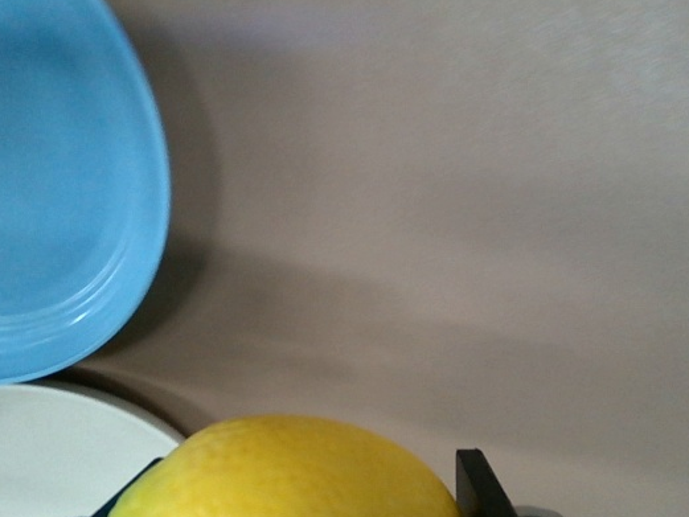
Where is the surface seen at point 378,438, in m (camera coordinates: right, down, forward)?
(0.009, 0.046, 0.130)

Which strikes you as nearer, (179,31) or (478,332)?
(179,31)

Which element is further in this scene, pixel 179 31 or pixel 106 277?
pixel 106 277

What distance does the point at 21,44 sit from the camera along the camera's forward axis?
0.204 m

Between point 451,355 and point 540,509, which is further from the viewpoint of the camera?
point 540,509

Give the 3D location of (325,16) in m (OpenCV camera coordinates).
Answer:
(-0.007, -0.091, 0.195)

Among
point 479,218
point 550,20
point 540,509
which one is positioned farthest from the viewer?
point 540,509

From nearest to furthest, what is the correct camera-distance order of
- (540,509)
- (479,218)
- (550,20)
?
(550,20), (479,218), (540,509)

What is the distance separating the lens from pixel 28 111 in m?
0.213

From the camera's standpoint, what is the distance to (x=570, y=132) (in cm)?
21.0

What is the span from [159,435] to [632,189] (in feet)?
0.836

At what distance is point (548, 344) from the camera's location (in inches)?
9.82

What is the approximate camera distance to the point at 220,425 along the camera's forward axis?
0.415 ft

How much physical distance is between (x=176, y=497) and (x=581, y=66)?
202mm

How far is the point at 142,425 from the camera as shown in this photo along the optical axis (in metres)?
0.258

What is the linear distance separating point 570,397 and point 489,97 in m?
0.159

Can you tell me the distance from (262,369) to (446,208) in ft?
0.401

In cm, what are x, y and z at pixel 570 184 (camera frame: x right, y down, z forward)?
(9.7, -3.2, 21.8)

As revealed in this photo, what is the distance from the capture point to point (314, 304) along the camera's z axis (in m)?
0.245

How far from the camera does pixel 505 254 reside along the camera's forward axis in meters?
0.232

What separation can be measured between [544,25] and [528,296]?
0.116m

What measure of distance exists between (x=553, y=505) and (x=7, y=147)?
33.4 cm

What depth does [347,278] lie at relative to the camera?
239mm
